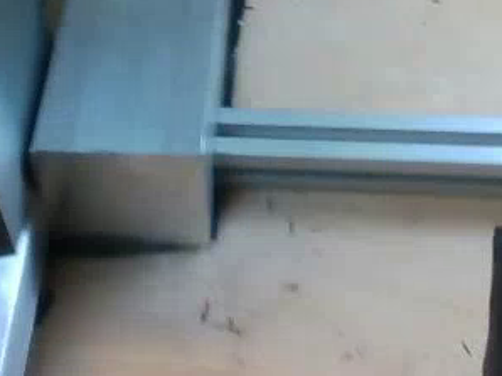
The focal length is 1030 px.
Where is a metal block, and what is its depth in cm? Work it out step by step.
Position in the image: (130, 95)
Edges: (67, 7), (226, 19)
Size in the image = √((226 − 67)² + (19 − 7)²) = 159 px
Actual size ≈ 7.9 cm
Distance from the camera = focal length × actual size / size in the image = 1030 × 7.9 / 159 = 51.2 cm
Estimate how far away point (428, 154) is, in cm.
50.2
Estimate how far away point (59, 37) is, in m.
0.50
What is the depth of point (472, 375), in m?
0.46
